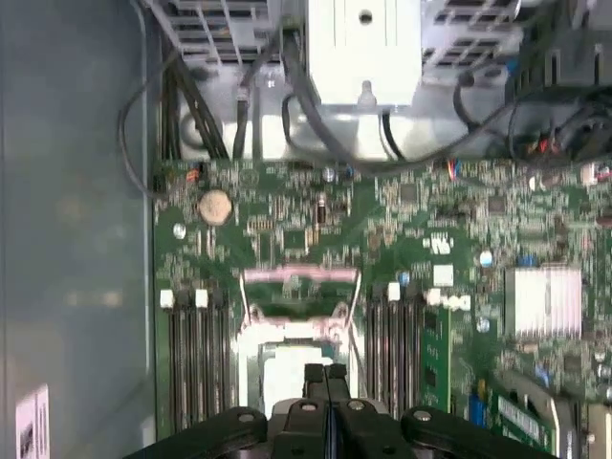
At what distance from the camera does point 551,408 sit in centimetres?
18.1

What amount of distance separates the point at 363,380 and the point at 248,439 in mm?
155

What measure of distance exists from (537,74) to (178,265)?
0.22 metres

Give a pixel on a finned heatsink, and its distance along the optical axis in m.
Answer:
[542,301], 0.237 m

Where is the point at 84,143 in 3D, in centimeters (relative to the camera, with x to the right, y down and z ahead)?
(-9.3, -3.8, 15.9)

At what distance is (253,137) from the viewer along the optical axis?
25.4 centimetres

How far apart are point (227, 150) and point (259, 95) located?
4.3 centimetres

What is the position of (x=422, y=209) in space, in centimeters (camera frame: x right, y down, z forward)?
(7.6, -1.5, 24.4)

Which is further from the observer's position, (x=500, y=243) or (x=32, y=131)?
(x=500, y=243)

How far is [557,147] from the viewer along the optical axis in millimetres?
240

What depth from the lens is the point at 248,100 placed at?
0.25m

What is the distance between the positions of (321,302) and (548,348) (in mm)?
154

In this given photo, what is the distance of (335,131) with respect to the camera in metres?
0.26

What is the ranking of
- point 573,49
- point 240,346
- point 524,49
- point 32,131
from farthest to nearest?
point 240,346 > point 524,49 > point 573,49 > point 32,131

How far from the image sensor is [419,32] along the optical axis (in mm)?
161

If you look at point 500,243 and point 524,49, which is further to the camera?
point 500,243

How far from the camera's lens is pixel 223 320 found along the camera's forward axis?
238 millimetres

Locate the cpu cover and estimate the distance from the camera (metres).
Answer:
(301,279), 0.241 metres

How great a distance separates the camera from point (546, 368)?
9.76 inches
